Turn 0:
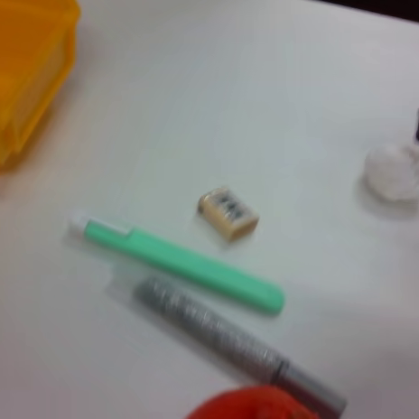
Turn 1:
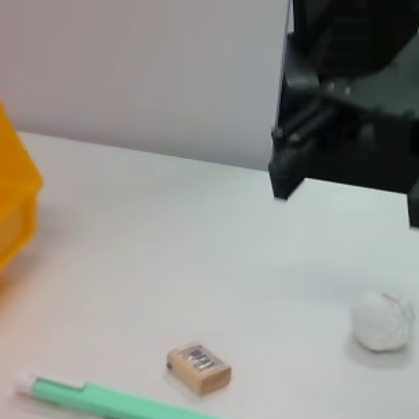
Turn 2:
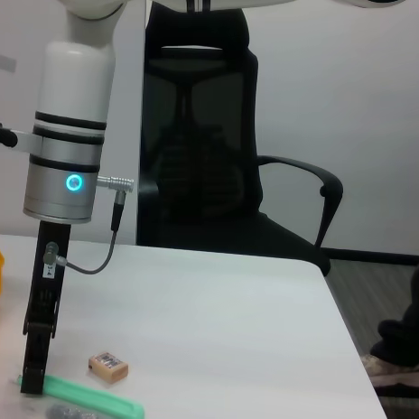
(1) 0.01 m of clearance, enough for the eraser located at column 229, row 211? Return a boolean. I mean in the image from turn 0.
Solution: false
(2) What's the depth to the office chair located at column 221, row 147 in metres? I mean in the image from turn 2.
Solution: 1.876 m from the camera.
